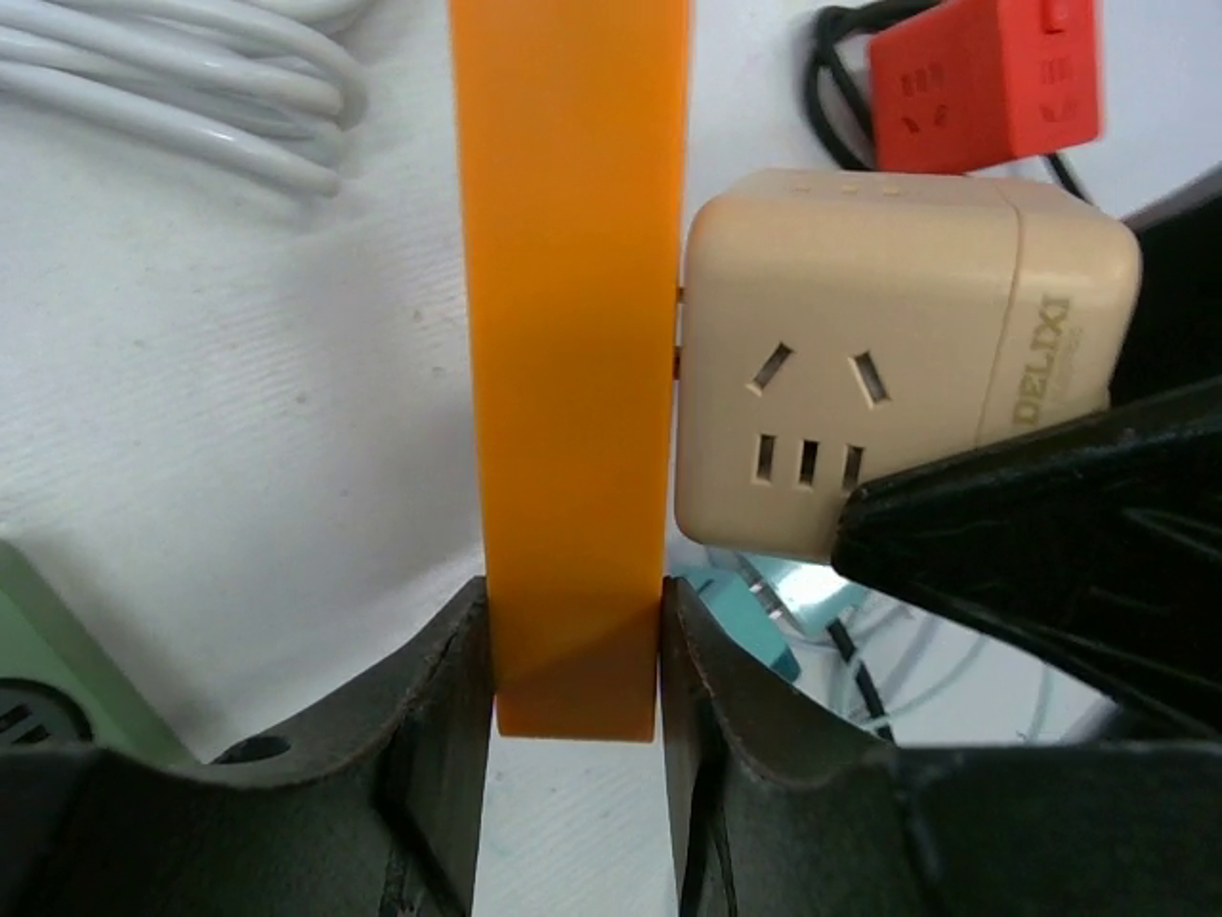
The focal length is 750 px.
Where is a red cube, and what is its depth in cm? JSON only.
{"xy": [984, 86], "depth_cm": 26.1}
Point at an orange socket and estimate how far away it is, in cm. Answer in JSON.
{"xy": [569, 344], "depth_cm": 11.1}
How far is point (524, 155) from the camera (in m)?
0.099
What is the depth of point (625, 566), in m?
0.129
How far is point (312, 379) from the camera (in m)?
0.225
